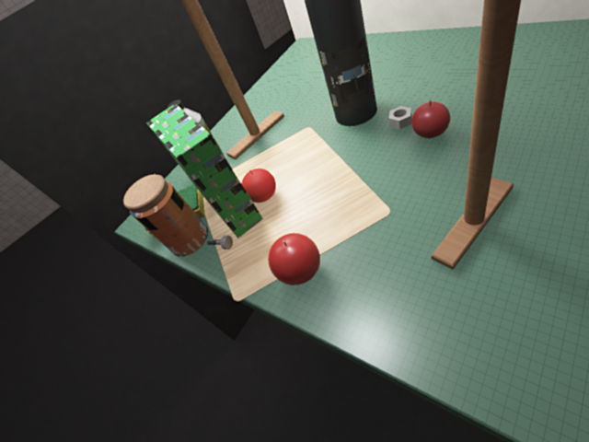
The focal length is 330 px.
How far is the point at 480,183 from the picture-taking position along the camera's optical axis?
1.273 ft

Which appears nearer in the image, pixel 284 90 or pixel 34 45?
pixel 34 45

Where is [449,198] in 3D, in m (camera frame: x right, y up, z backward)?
(0.232, 0.034, -0.500)

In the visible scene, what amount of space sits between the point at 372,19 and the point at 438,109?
475mm

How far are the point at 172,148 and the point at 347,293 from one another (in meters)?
0.314

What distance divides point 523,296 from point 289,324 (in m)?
0.288

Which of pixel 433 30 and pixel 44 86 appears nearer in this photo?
pixel 44 86

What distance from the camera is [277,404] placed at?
122.8cm

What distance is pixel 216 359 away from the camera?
1415 mm

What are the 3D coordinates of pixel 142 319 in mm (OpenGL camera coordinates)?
(-764, -496, -1676)

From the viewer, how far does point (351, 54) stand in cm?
57.1

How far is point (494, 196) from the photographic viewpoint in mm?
464

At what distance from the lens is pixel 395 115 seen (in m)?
0.642

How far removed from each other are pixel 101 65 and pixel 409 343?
859 millimetres

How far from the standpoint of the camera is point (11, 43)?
2.105 ft

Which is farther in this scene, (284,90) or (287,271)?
(284,90)

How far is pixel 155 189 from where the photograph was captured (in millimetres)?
512
